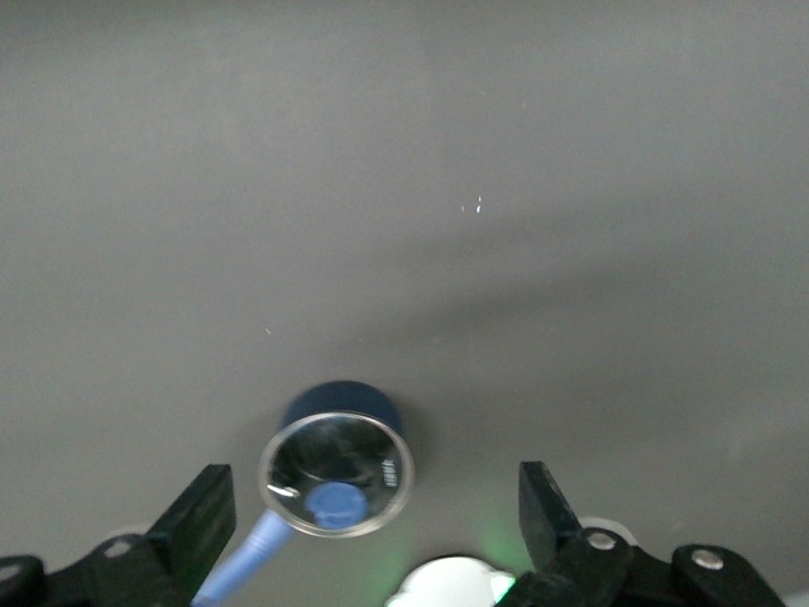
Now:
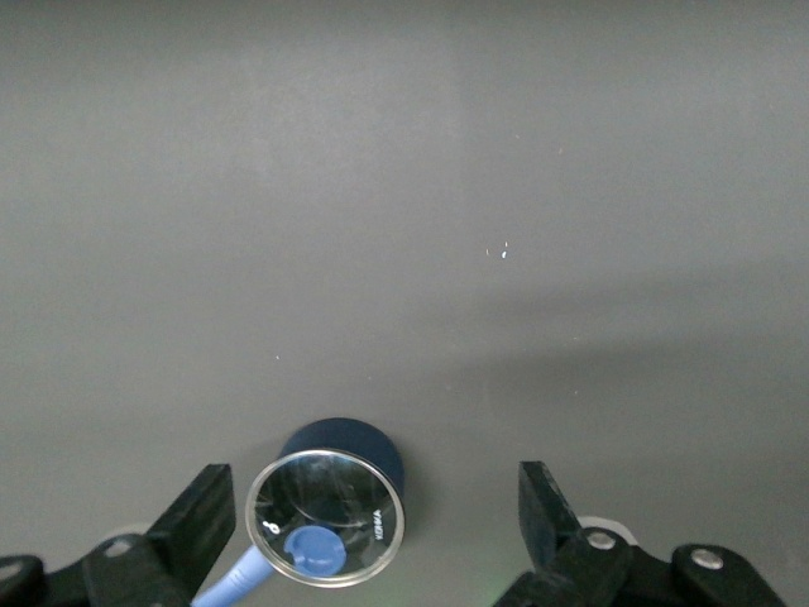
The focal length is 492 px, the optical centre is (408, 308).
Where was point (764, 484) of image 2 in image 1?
[712, 389]
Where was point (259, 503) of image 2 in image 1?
[273, 471]
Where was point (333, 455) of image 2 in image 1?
[338, 416]
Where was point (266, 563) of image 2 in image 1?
[285, 525]
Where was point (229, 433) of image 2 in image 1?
[227, 410]
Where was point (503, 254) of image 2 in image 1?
[478, 209]
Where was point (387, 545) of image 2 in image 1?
[395, 491]
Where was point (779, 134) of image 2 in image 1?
[714, 76]
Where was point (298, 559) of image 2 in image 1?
[319, 515]
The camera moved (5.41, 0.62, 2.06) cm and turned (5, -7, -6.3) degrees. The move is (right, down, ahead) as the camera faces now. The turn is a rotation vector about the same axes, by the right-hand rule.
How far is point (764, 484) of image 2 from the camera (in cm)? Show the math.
Same point in image 1: (712, 389)
Lens distortion: small
With the camera's turn undone = (712, 389) rotated by (-5, 7, 6.3) degrees = (796, 484)
Shift in x = 796 − 764 = 32 px
Pixels from centre = 796 − 408 = 388 px
Depth = (focal length × move right − pixels from centre × move ahead) / shift = (492 × 5.41 − 388 × 2.06) / 32 = (2661.72 − 799.28) / 32 = 1862.44 / 32 = 58.2 cm
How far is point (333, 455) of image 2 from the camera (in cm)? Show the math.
Same point in image 1: (338, 416)
Lens distortion: small
With the camera's turn undone = (338, 416) rotated by (-5, 7, 6.3) degrees = (384, 455)
Shift in x = 384 − 333 = 51 px
Pixels from centre = 384 − 408 = -24 px
Depth = (focal length × move right − pixels from centre × move ahead) / shift = (492 × 5.41 − (-24) × 2.06) / 51 = (2661.72 − (-49.44)) / 51 = 2711.16 / 51 = 53.2 cm
